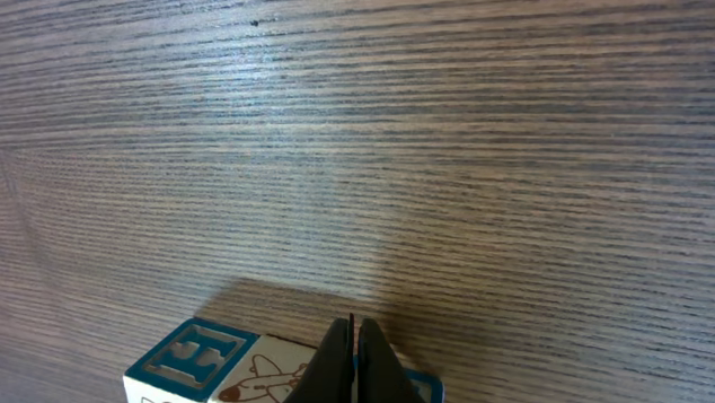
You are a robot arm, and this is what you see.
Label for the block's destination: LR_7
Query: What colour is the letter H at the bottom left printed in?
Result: The letter H is printed in blue.
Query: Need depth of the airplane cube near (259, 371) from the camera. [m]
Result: Roughly 0.107 m from the viewpoint.
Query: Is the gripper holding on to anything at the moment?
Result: No, nothing can be seen held between its fingertips.
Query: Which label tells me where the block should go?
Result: LR_7
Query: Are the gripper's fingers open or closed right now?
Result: Closed, or very nearly
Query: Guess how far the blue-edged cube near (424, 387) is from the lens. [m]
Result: 0.105 m, roughly.
